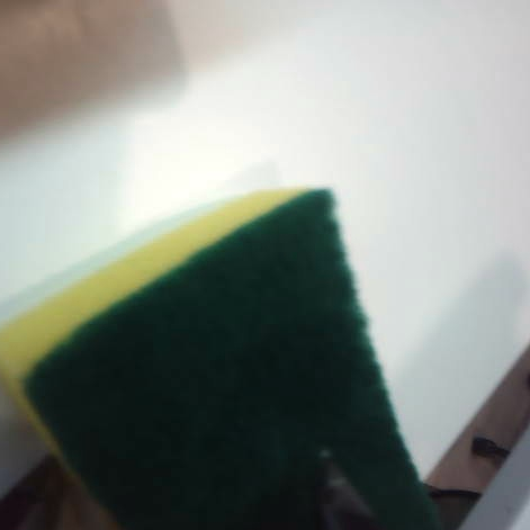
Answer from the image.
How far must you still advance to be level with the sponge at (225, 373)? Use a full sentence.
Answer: Along the gripper's pointing direction, the sponge at (225, 373) lies ahead of the fingertips by 1.7 cm.
